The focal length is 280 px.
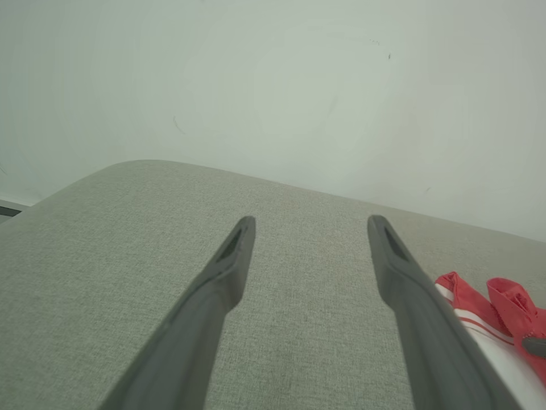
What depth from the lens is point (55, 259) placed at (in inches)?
10.84

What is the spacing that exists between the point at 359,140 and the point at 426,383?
1.917ft

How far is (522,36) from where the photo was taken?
1.507 ft

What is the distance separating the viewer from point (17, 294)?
24.0cm

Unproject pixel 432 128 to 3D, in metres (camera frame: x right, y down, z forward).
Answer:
(0.338, -0.163, 0.558)

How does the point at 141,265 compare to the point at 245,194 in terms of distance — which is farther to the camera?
the point at 245,194

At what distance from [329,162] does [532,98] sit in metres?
0.436

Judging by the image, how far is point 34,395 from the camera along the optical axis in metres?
0.176

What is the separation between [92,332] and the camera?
0.707 feet

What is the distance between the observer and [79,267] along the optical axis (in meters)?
0.269

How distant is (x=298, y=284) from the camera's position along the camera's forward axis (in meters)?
0.270

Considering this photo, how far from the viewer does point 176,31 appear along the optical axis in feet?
1.810

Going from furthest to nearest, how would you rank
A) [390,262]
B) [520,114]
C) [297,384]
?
[520,114], [297,384], [390,262]

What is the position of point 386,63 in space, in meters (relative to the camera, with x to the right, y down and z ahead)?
(0.218, -0.274, 0.520)

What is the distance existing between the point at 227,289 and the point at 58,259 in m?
0.269

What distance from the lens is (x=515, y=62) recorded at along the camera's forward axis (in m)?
0.480

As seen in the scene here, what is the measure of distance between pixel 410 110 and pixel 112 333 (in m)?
0.600

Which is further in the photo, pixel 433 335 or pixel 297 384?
pixel 297 384

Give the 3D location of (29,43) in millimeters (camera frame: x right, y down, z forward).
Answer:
(-486, -323, 598)

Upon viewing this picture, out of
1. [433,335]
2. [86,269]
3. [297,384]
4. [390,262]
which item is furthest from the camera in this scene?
[86,269]

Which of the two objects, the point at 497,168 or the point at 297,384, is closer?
the point at 297,384

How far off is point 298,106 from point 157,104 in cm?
29.6

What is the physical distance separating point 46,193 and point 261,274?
2.446 ft
